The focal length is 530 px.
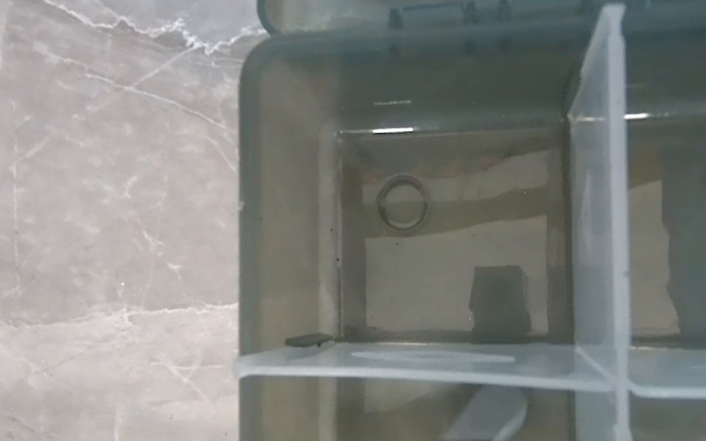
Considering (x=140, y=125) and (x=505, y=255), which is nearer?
(x=505, y=255)

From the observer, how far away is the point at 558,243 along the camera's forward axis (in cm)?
14.0

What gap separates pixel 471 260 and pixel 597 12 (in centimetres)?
6.8

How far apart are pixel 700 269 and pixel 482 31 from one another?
0.084 metres

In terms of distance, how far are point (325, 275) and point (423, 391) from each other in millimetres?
42

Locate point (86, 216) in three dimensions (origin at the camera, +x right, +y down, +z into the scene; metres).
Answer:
(-0.086, 0.000, 0.186)

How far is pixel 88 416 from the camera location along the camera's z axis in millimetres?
177

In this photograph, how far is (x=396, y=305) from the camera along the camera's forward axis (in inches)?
5.94

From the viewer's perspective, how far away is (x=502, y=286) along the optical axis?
14.3cm

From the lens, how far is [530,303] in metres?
0.140

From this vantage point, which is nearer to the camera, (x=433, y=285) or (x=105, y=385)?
(x=433, y=285)

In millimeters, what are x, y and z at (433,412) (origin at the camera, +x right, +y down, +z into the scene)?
(23, 51, 144)

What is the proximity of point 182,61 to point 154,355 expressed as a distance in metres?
0.089

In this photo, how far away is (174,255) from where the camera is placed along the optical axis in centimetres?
17.5

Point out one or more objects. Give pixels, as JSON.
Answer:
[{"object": "smoky-grey organiser box", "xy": [249, 223]}, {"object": "thin ring", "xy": [403, 203]}]

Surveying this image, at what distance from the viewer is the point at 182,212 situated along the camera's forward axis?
17.6 cm

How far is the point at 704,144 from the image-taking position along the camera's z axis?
13.2cm

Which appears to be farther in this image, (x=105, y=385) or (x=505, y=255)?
(x=105, y=385)
